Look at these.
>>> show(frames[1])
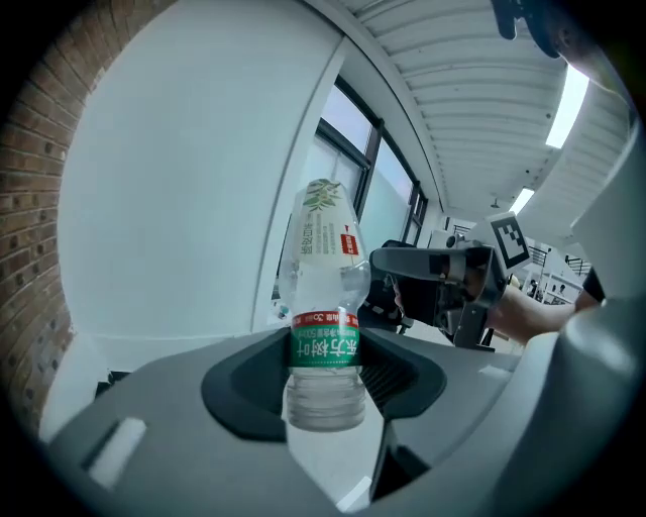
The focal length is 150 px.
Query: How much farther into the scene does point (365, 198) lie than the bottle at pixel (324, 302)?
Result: About 144.3 cm.
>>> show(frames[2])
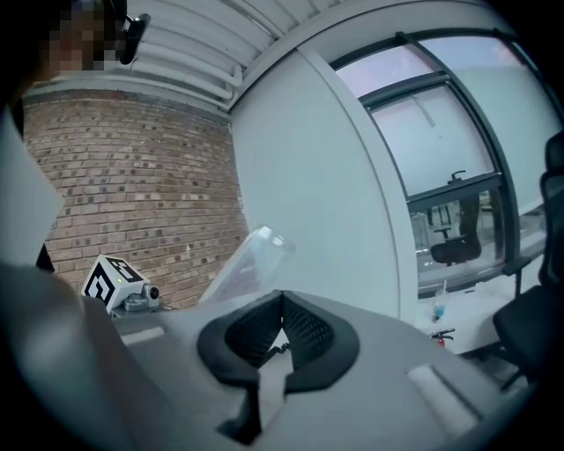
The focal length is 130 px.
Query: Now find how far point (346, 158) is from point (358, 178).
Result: About 12.7 cm.
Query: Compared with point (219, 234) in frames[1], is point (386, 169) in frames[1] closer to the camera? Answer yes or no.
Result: No.
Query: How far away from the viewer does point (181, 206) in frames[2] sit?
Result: About 78.8 cm.
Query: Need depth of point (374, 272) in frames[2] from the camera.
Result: About 59.7 cm.
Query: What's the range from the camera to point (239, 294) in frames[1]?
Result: About 74.2 cm.
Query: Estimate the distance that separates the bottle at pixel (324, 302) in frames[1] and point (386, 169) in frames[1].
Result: About 226.9 cm.
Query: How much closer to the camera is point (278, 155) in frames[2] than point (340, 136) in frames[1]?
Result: 20.4 cm.
